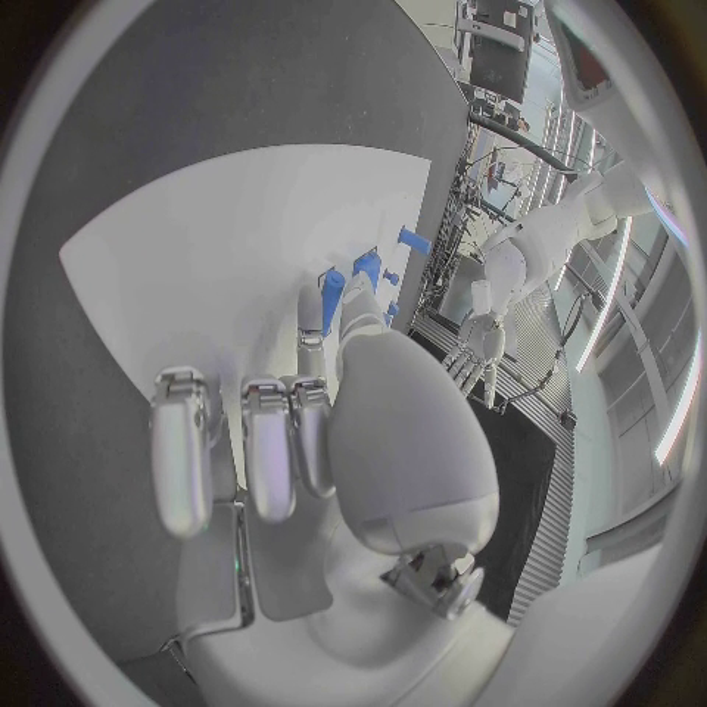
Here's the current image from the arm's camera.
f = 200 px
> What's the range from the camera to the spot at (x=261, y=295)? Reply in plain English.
The spot at (x=261, y=295) has a depth from the camera of 10.8 centimeters.
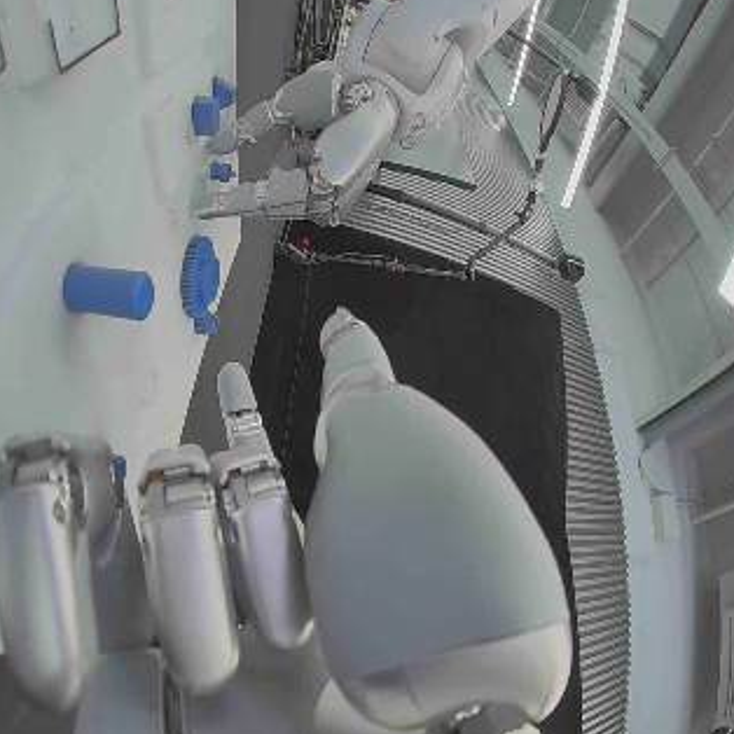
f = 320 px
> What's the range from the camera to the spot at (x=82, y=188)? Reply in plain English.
The spot at (x=82, y=188) has a depth from the camera of 9.9 centimeters.
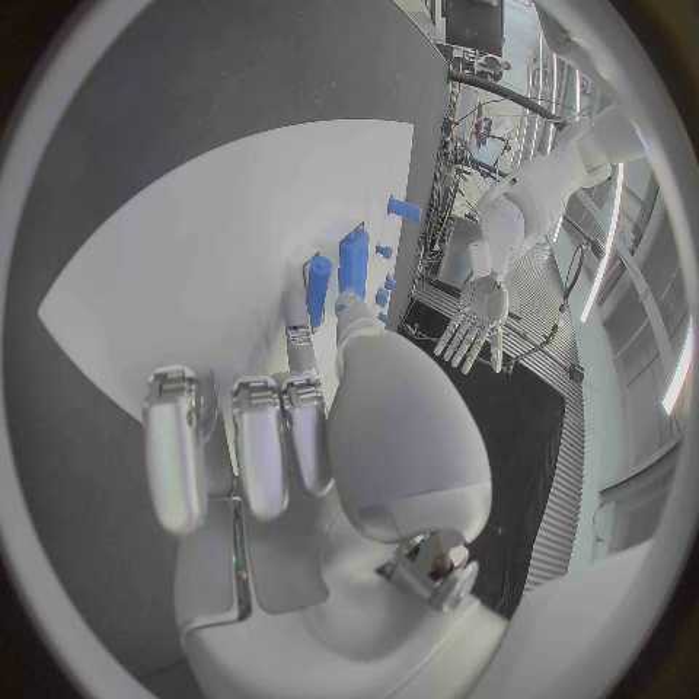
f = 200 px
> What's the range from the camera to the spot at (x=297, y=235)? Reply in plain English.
The spot at (x=297, y=235) has a depth from the camera of 11.8 centimeters.
